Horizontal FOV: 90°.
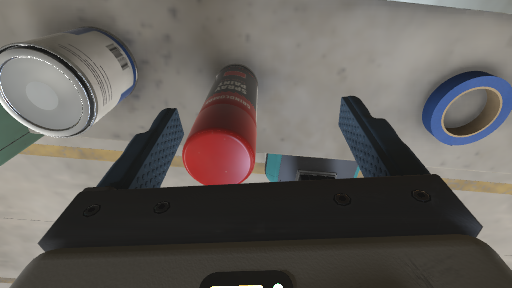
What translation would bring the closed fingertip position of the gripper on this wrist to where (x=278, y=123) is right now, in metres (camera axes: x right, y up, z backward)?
(0.035, 0.016, -0.261)

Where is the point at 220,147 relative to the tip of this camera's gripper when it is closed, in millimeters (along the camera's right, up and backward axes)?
(-31, -20, -51)

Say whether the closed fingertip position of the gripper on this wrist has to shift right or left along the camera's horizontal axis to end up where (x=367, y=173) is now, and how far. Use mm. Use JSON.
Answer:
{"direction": "right", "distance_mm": 49}

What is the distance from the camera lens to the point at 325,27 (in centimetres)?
34.7

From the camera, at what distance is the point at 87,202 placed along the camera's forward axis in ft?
0.254

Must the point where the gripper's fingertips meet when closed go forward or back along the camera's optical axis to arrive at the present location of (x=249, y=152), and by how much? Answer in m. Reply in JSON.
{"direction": "forward", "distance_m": 0.054}

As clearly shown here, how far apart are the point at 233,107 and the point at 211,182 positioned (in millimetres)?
73

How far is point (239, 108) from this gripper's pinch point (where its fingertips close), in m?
0.090

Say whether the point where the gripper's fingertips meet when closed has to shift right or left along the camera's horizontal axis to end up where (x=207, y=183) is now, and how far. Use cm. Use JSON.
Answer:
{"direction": "left", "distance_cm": 4.6}

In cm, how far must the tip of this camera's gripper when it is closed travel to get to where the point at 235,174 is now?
8.2

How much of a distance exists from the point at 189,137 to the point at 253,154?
55 mm

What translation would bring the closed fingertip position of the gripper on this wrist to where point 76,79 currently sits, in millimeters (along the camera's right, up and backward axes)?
(-186, 49, -103)

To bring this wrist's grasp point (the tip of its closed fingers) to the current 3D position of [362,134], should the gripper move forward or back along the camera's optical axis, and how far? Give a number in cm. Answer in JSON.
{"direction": "back", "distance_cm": 4.1}

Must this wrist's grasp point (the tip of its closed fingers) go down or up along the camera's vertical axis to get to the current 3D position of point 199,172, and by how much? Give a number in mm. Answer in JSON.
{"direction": "down", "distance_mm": 43}

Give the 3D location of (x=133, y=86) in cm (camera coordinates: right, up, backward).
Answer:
(-18.2, 8.5, -38.3)

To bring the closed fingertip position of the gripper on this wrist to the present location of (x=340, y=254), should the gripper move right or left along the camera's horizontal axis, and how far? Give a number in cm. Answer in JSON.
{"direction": "right", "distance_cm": 1.7}

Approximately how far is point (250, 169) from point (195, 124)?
0.209 ft

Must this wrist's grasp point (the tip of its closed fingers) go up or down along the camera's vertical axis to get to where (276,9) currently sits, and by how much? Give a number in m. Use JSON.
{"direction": "up", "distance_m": 0.158}

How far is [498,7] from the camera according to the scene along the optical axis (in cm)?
32.3

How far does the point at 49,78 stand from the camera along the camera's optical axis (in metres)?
0.267
